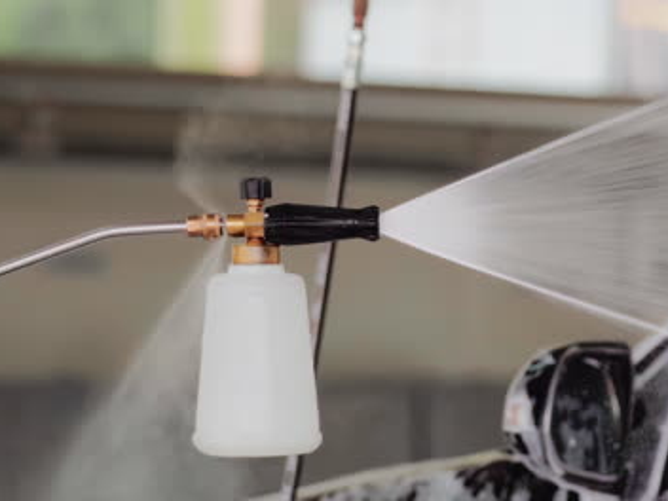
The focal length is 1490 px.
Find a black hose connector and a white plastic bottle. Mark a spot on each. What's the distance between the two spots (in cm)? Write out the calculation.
Black hose connector: pixel (319, 224), depth ≈ 141.8 cm
White plastic bottle: pixel (257, 367), depth ≈ 140.9 cm
Offset in the image plane ≈ 14.7 cm
Depth offset = 141.8 − 140.9 = 0.9 cm
Total distance = √(offset in the image plane² + depth offset²) = √(14.7² + 0.9²) = 14.7 cm
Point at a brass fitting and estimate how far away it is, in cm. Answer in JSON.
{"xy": [241, 226], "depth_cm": 143.9}
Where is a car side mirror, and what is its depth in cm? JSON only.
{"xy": [591, 414], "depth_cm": 163.2}
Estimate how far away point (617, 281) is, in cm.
168.3
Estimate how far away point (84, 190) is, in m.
1.75
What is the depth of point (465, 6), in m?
1.83
